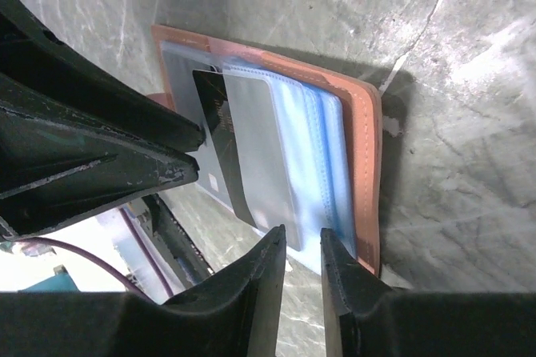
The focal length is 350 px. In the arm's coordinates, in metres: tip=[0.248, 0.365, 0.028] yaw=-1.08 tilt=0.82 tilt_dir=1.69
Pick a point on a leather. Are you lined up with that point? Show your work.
Leather: at (358, 94)
Going straight down, the gripper lands at: (314, 226)
Error right in the picture ≈ 0.017 m
Error up in the picture ≈ 0.064 m
Picture right, in the arm's axes = (cos(yaw), sin(yaw)) = (cos(-1.08), sin(-1.08)) = (0.471, -0.882)
Picture up, in the arm's axes = (-sin(yaw), cos(yaw)) = (0.882, 0.471)
Move = error right × picture right + error up × picture up = 0.017 × (0.471, -0.882) + 0.064 × (0.882, 0.471) = (0.064, 0.015) m
New position = tip + move = (0.248, 0.365) + (0.064, 0.015) = (0.312, 0.380) m
Length of the move = √(0.064² + 0.015²) = 0.066 m
Lined up (within 0.02 m)? 0.066 ≥ 0.02, so no
